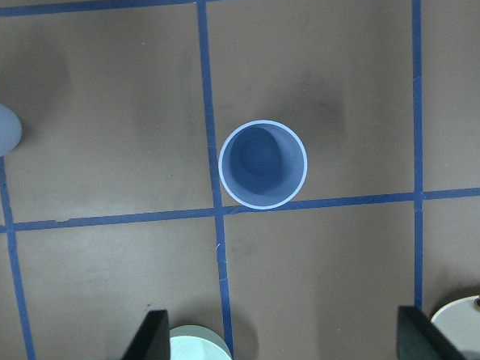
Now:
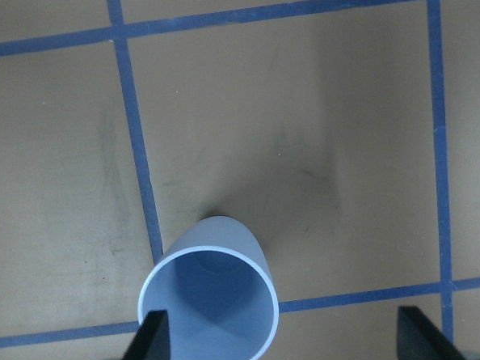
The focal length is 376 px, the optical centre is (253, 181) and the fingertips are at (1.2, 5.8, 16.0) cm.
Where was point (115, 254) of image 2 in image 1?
[182, 157]
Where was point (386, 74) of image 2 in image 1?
[382, 38]
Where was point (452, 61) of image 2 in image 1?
[427, 31]
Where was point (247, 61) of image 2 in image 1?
[287, 22]
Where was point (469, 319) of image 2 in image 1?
[434, 222]
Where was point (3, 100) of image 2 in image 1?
[113, 40]
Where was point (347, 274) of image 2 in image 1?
[347, 182]
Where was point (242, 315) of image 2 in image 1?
[277, 189]
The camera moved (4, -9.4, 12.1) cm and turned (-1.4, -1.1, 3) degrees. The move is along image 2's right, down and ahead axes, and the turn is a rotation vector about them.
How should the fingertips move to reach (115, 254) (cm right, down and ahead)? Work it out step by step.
In image 1: (182, 157)
Lens distortion: small
Without the rotation = (182, 157) rotated by (1.4, 1.1, -3) degrees = (188, 151)
Shift in y = 151 - 254 = -103 px
Pixels from centre = 151 - 181 = -30 px
Depth = (focal length * move down - pixels from centre * move ahead) / shift = (376 * (-9.4) - (-30) * 12.1) / (-103) = (-3534.4 - (-363)) / (-103) = -3171.4 / (-103) = 30.8 cm
Right of the camera = (x - centre x) * depth / focal length = (115 - 253) * 30.8 / 376 = -11.3 cm
Down from the camera = (y - centre y) * depth / focal length = (254 - 181) * 30.8 / 376 = 6.0 cm
From the fingertips = (right, down, depth) - fingertips = (-11.3, 6.0, 30.8) - (1.2, 5.8, 16.0) = (-12.5, 0.2, 14.8) cm
Between the fingers? no
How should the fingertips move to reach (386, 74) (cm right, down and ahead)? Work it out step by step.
In image 1: (382, 38)
Lens distortion: small
Without the rotation = (382, 38) rotated by (1.4, 1.1, -3) degrees = (383, 20)
Shift in y = 20 - 74 = -54 px
Pixels from centre = 20 - 181 = -161 px
Depth = (focal length * move down - pixels from centre * move ahead) / shift = (376 * (-9.4) - (-161) * 12.1) / (-54) = (-3534.4 - (-1948.1)) / (-54) = -1586.3 / (-54) = 29.4 cm
Right of the camera = (x - centre x) * depth / focal length = (386 - 253) * 29.4 / 376 = 10.4 cm
Down from the camera = (y - centre y) * depth / focal length = (74 - 181) * 29.4 / 376 = -8.4 cm
From the fingertips = (right, down, depth) - fingertips = (10.4, -8.4, 29.4) - (1.2, 5.8, 16.0) = (9.2, -14.2, 13.4) cm
Between the fingers? no
